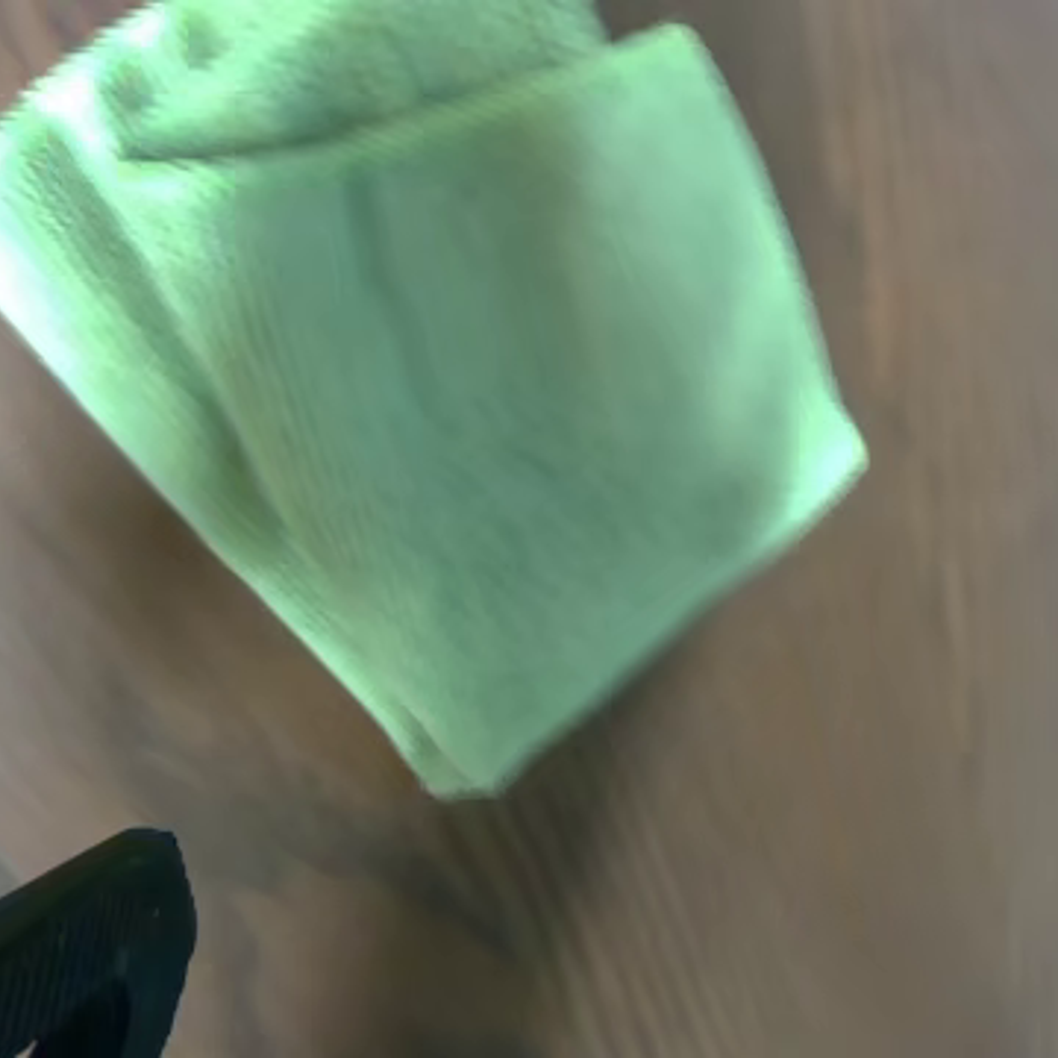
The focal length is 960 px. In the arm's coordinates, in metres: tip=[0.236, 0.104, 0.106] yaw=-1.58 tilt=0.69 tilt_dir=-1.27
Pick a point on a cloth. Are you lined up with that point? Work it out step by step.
Cloth: pixel (371, 239)
Where the gripper would land, going straight down: (249, 587)
Error right in the picture ≈ 0.017 m
Error up in the picture ≈ 0.062 m
Picture right, in the arm's axes = (cos(yaw), sin(yaw)) = (cos(-1.58), sin(-1.58)) = (-0.009, -1.000)
Picture up, in the arm's axes = (-sin(yaw), cos(yaw)) = (1.000, -0.009)
Move = error right * picture right + error up * picture up = 0.017 * (-0.009, -1.000) + 0.062 * (1.000, -0.009) = (0.062, -0.018) m
New position = tip + move = (0.236, 0.104) + (0.062, -0.018) = (0.298, 0.086) m
Length of the move = sqrt(0.062^2 + (-0.018)^2) = 0.065 m
Lined up (within 0.02 m)? 0.065 >= 0.02, so no
